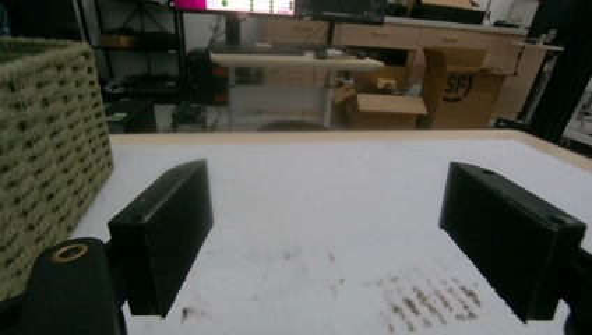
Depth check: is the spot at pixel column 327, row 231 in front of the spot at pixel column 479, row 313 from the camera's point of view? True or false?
false
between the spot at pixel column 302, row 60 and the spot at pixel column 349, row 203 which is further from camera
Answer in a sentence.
Given the spot at pixel column 302, row 60 and the spot at pixel column 349, row 203, the farther one from the lens is the spot at pixel column 302, row 60.
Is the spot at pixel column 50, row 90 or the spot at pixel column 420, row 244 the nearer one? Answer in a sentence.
Comparing how far the spot at pixel column 50, row 90 and the spot at pixel column 420, row 244 are from the camera, the nearer is the spot at pixel column 50, row 90.
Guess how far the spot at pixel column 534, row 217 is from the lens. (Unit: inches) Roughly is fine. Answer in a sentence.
The camera is separated from the spot at pixel column 534, row 217 by 3 inches.
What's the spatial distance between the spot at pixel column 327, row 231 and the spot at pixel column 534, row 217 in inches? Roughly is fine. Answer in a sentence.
Measured in 3D, the distance from the spot at pixel column 327, row 231 to the spot at pixel column 534, row 217 is 7 inches.
